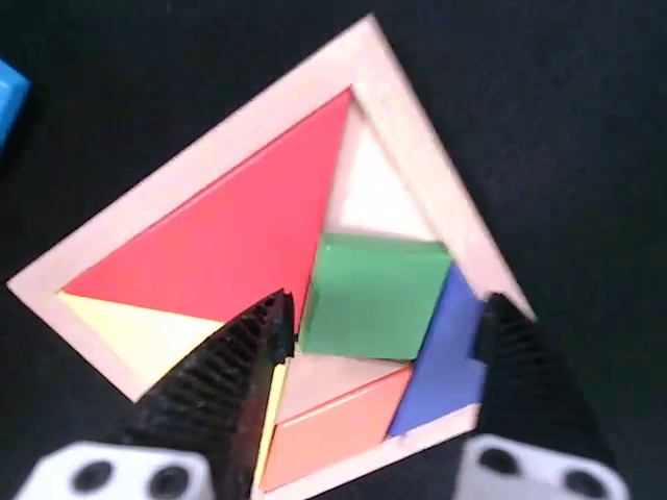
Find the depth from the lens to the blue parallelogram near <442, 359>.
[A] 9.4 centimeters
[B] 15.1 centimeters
[B] 15.1 centimeters
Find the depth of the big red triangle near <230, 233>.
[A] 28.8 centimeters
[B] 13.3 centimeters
[B] 13.3 centimeters
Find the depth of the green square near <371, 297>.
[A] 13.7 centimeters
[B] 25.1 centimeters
[A] 13.7 centimeters
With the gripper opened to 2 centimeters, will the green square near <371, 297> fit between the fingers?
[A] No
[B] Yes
[A] No
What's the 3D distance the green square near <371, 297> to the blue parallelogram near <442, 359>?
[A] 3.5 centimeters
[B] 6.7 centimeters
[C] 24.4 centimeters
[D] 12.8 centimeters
[A] 3.5 centimeters
